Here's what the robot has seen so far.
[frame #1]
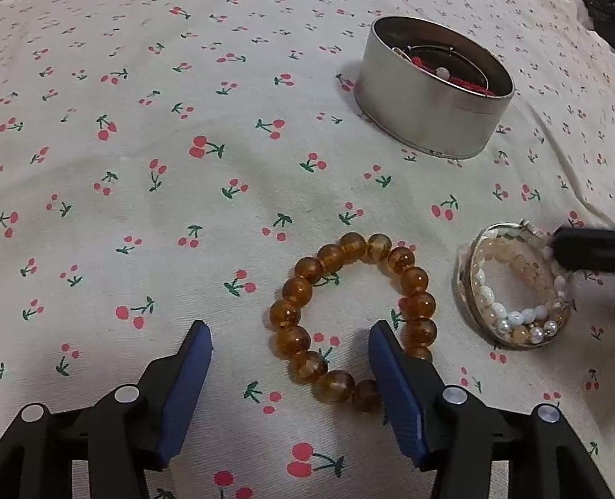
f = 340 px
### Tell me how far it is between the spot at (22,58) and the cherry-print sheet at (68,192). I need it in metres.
Around 0.166m, point to point.

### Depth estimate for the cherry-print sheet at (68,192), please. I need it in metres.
Roughly 0.144m.

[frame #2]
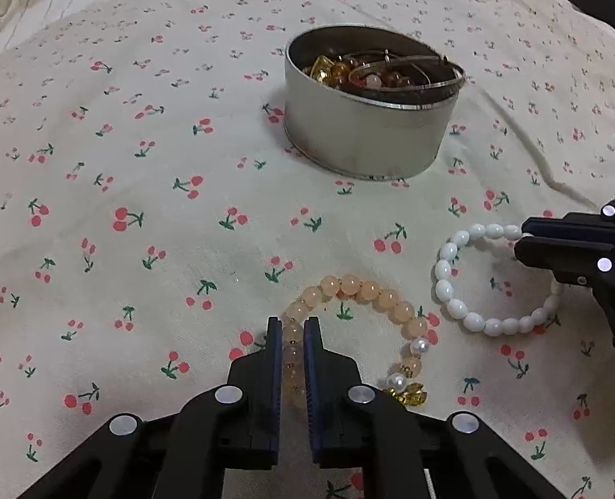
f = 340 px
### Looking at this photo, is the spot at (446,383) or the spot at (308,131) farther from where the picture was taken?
The spot at (308,131) is further away.

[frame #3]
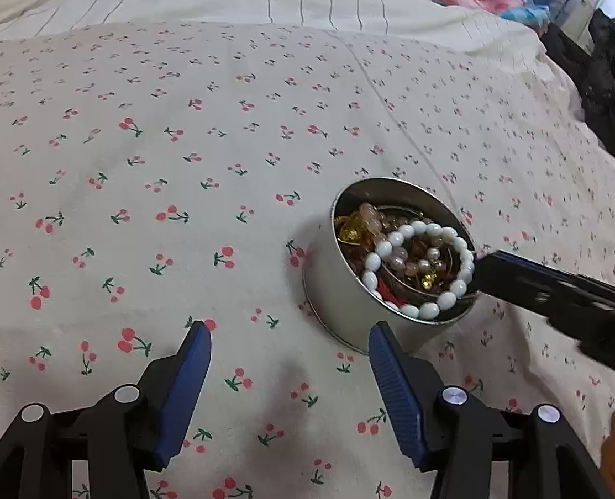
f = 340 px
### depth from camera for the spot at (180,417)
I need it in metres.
About 0.082m.

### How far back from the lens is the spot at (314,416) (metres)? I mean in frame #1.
I'd estimate 0.103m.

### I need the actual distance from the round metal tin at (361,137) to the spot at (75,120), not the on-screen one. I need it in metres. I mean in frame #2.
Best guess: 0.187m.

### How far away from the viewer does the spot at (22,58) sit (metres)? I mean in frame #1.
Somewhere near 0.169m.

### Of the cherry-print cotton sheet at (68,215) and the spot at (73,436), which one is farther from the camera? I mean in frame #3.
Farther: the cherry-print cotton sheet at (68,215)

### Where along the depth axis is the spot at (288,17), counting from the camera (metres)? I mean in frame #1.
Roughly 0.244m.

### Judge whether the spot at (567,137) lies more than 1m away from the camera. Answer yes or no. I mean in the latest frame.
no

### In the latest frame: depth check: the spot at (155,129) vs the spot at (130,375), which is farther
Probably the spot at (155,129).

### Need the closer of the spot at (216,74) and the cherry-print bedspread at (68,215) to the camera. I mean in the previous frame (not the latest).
Going with the cherry-print bedspread at (68,215).

